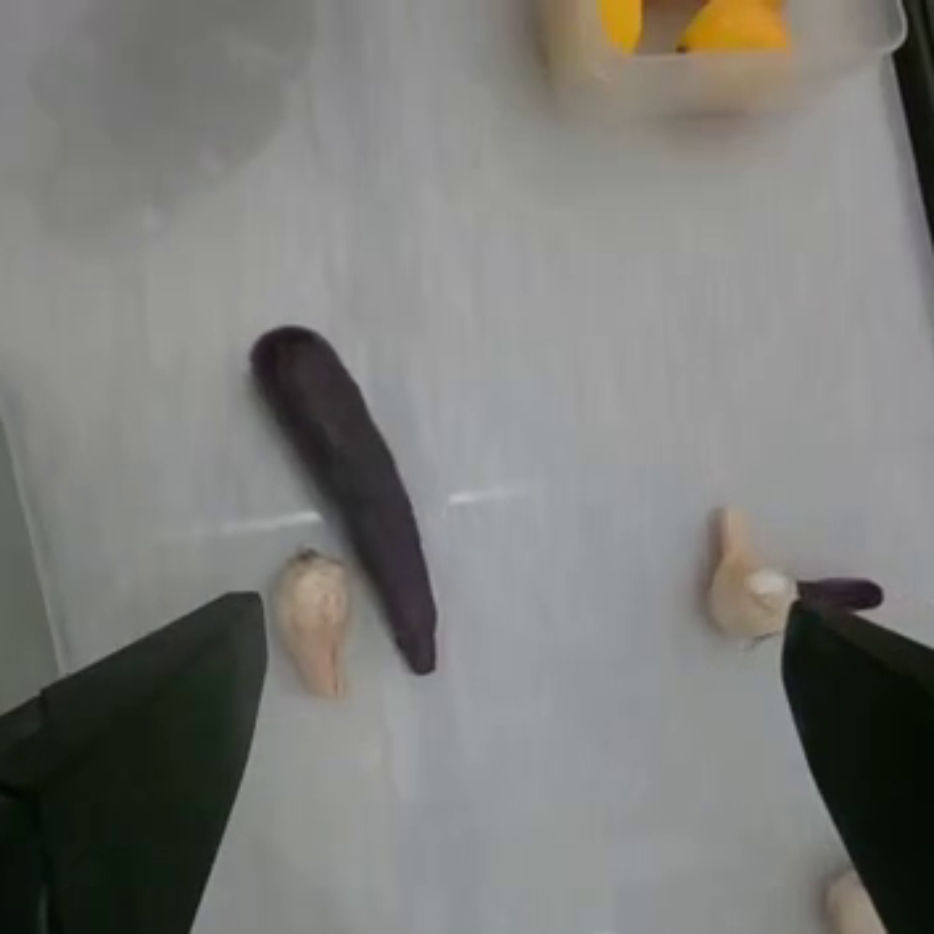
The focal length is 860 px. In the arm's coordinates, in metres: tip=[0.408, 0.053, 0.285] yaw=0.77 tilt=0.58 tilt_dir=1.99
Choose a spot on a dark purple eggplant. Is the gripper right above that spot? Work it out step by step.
Dark purple eggplant: pixel (310, 391)
Spot straight below the gripper: (335, 635)
Offset right in the picture ≈ -0.016 m
Offset up in the picture ≈ 0.103 m
Picture right, in the arm's axes = (cos(yaw), sin(yaw)) = (cos(0.77), sin(0.77)) = (0.718, 0.696)
Picture up, in the arm's axes = (-sin(yaw), cos(yaw)) = (-0.696, 0.718)
Move = offset right × picture right + offset up × picture up = -0.016 × (0.718, 0.696) + 0.103 × (-0.696, 0.718) = (-0.083, 0.063) m
Goal = tip + move = (0.408, 0.053) + (-0.083, 0.063) = (0.325, 0.116) m
Length of the move = √((-0.083)² + 0.063²) = 0.104 m
Lined up (within 0.02 m)? 0.104 ≥ 0.02, so no
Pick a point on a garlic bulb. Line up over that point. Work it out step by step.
Garlic bulb: pixel (317, 576)
Spot straight below the gripper: (335, 635)
Offset right in the picture ≈ -0.010 m
Offset up in the picture ≈ 0.025 m
Picture right, in the arm's axes = (cos(yaw), sin(yaw)) = (cos(0.77), sin(0.77)) = (0.718, 0.696)
Picture up, in the arm's axes = (-sin(yaw), cos(yaw)) = (-0.696, 0.718)
Move = offset right × picture right + offset up × picture up = -0.010 × (0.718, 0.696) + 0.025 × (-0.696, 0.718) = (-0.025, 0.011) m
Goal = tip + move = (0.408, 0.053) + (-0.025, 0.011) = (0.383, 0.064) m
Length of the move = √((-0.025)² + 0.011²) = 0.027 m
Already lined up (within 0.02 m)? 0.027 ≥ 0.02, so no
